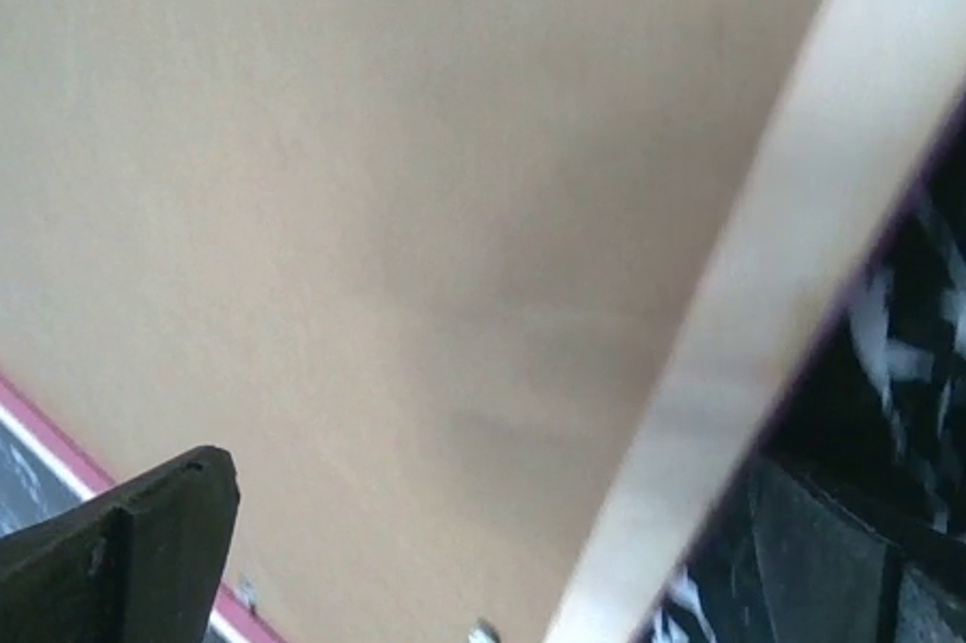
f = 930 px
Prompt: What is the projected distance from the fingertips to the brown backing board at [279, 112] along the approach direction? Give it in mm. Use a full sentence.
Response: The forward offset of the brown backing board at [279, 112] from the gripper's fingertips along the gripper's axis is 67 mm.

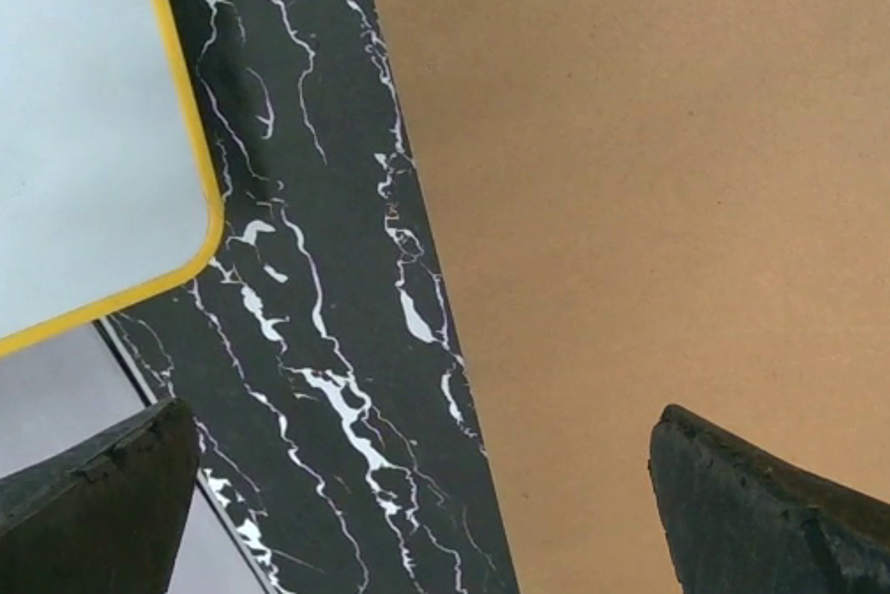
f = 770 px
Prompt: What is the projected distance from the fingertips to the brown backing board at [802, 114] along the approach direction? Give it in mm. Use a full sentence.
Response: The forward offset of the brown backing board at [802, 114] from the gripper's fingertips along the gripper's axis is 134 mm.

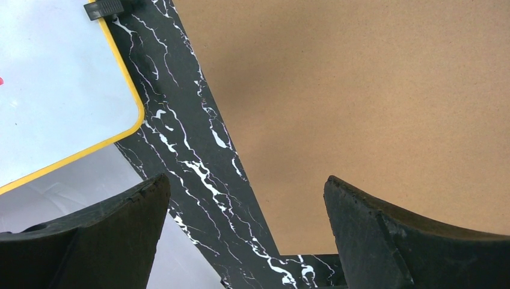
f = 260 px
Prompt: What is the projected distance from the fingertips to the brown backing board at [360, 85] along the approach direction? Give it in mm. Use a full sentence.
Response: The forward offset of the brown backing board at [360, 85] from the gripper's fingertips along the gripper's axis is 112 mm.

